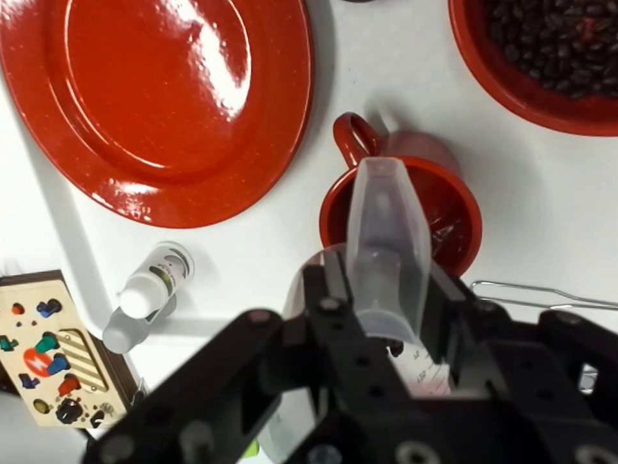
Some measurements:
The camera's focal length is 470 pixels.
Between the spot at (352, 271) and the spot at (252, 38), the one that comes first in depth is the spot at (352, 271).
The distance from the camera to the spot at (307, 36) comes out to 30 centimeters.
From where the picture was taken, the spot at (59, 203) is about 43 centimeters away.
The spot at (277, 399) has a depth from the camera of 12 centimeters.
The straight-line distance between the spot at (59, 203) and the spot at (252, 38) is 24 centimeters.
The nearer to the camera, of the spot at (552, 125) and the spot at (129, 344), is the spot at (552, 125).
